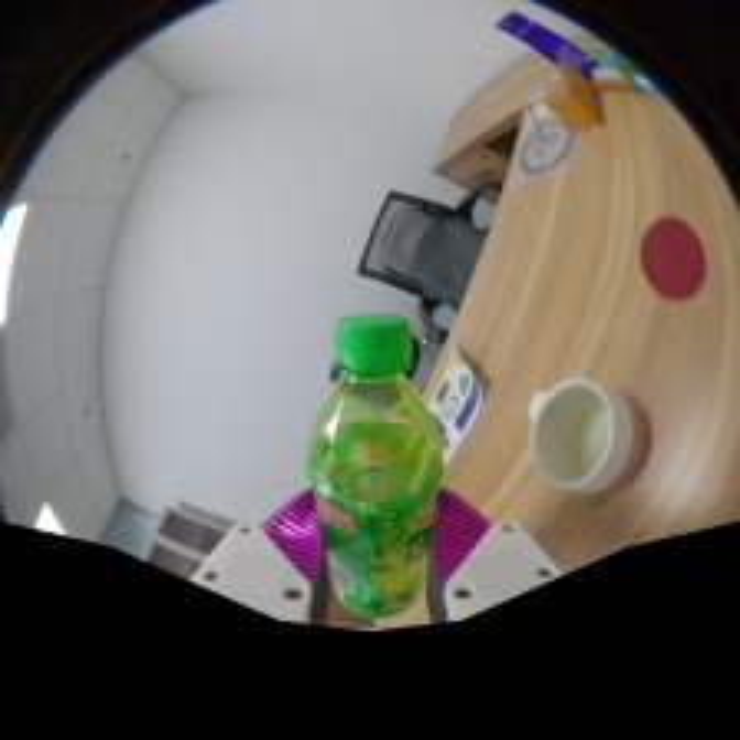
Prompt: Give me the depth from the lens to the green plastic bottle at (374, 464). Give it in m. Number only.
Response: 0.089

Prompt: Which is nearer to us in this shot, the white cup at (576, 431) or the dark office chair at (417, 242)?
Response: white cup

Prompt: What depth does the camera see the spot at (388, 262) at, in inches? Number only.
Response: 42.0

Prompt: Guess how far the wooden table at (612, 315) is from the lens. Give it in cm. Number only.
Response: 19.9

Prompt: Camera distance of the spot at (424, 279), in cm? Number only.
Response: 102.6

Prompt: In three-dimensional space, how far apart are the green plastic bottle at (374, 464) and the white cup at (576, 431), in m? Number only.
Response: 0.210

